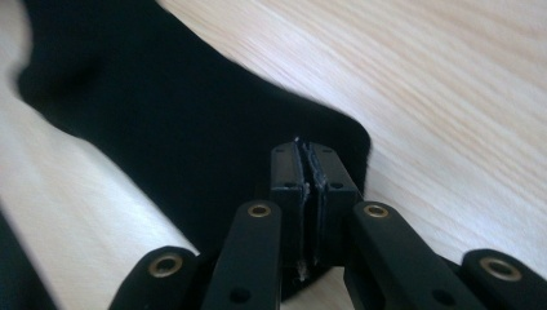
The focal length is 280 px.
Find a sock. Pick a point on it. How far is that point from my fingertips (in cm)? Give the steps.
Where the fingertips would meet: pixel (295, 171), depth ≈ 11.2 cm
Sock: pixel (125, 80), depth ≈ 15.9 cm
Ahead = object depth - fingertip depth = 15.9 - 11.2 = 4.7 cm
Right of the fingertips ≈ -9.3 cm
Down from the fingertips ≈ -4.9 cm
Total distance = √(ahead² + right² + down²) = √(4.7² + (-9.3)² + (-4.9)²) = 11.5 cm
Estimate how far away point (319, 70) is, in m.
0.15
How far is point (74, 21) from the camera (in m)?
0.18
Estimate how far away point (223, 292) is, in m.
0.05
